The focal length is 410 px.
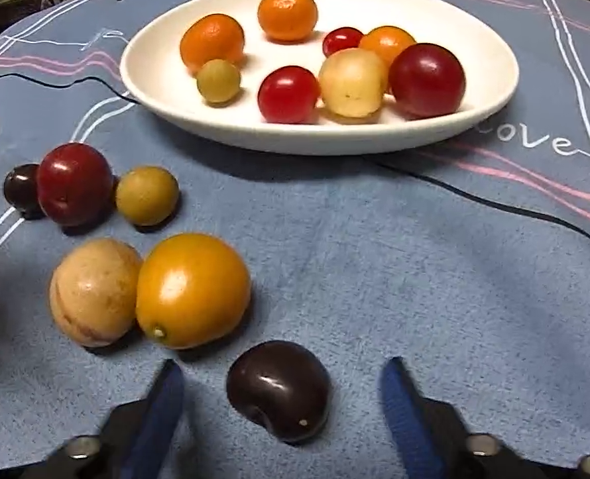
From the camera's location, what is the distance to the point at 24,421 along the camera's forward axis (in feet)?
0.374

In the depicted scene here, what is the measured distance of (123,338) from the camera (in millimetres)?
138

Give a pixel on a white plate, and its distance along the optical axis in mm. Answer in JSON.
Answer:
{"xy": [158, 68], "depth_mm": 247}

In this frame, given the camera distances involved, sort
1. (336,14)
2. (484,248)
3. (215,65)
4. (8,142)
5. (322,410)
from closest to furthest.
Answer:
(322,410) < (484,248) < (215,65) < (8,142) < (336,14)

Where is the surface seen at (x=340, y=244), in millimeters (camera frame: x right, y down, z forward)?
(18, 2, 161)

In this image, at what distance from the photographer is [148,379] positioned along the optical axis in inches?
5.00

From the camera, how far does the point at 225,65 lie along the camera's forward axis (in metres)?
0.212

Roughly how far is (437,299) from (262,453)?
3.17 inches

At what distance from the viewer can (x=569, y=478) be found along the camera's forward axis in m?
0.062

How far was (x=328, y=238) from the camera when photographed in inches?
6.40

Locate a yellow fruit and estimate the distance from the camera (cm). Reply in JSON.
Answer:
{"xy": [193, 288], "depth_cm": 11.7}

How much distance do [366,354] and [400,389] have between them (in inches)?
1.17

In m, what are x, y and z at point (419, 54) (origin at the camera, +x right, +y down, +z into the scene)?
(0.063, -0.094, 0.186)

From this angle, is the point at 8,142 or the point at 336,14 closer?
the point at 8,142

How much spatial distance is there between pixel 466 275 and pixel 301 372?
78mm

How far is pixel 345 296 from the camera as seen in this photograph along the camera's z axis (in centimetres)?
14.6

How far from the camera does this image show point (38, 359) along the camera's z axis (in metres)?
0.131

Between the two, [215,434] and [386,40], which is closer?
[215,434]

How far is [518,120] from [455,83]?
0.065m
